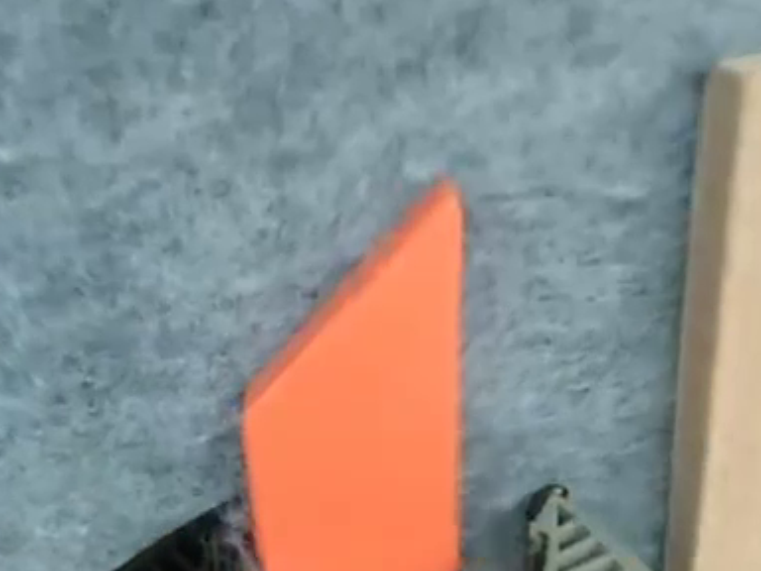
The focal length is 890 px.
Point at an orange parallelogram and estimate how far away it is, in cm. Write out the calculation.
Location: (351, 417)
Opposite edges: (244, 445), (460, 448)
Size in pixels = sqrt((460 - 244)^2 + (448 - 445)^2) = 216 px
Physical size ≈ 2.6 cm
Depth = focal length * physical size / size in pixels = 890 * 2.6 / 216 = 10.7 cm
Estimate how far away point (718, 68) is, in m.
0.090
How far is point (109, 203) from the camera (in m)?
0.098
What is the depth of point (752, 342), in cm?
9.6
